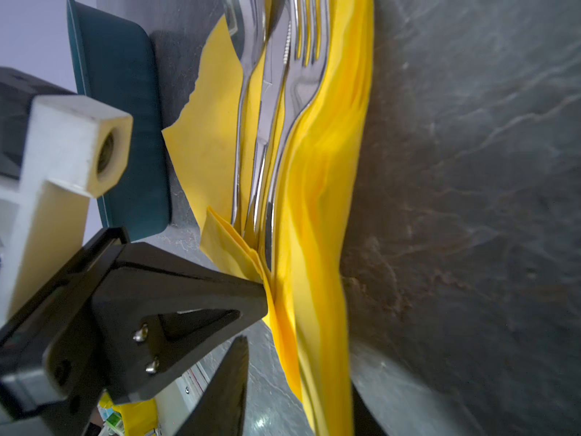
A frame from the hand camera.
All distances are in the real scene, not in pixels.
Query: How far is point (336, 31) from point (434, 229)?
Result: about 7.0 cm
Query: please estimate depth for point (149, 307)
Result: about 11.4 cm
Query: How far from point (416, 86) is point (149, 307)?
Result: about 13.5 cm
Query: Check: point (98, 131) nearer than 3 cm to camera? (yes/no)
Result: no
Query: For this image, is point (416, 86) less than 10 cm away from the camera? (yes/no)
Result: yes
